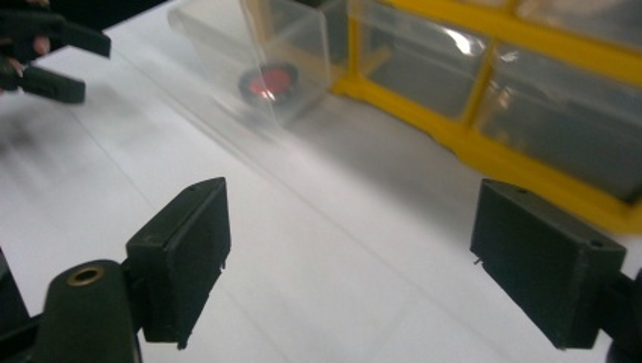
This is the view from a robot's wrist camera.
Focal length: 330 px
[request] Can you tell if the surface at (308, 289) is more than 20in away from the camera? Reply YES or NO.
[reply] NO
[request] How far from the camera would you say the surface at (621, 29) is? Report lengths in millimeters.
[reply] 175mm
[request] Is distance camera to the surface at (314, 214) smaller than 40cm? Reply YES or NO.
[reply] YES
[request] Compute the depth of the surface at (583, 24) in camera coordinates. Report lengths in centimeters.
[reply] 18.3cm
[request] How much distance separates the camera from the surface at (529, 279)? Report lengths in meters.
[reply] 0.078m
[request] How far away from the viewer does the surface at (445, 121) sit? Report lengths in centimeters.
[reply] 28.2cm
